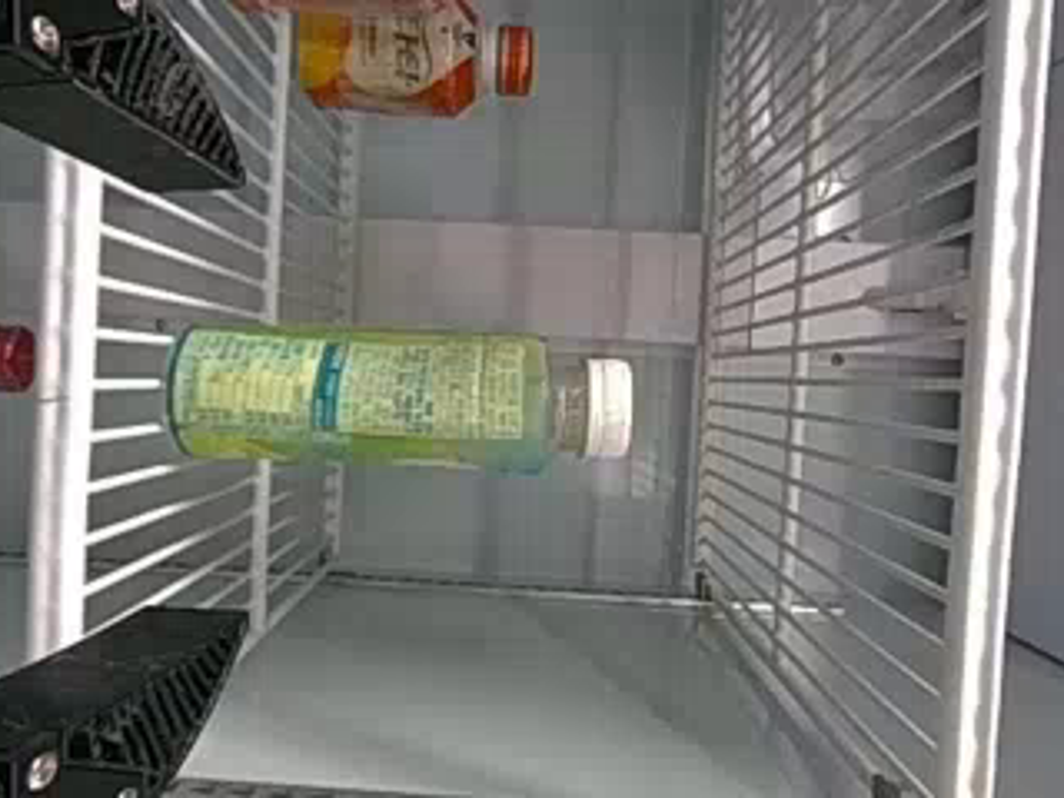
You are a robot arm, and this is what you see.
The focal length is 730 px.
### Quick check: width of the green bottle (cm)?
5.2

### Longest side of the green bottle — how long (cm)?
17.6

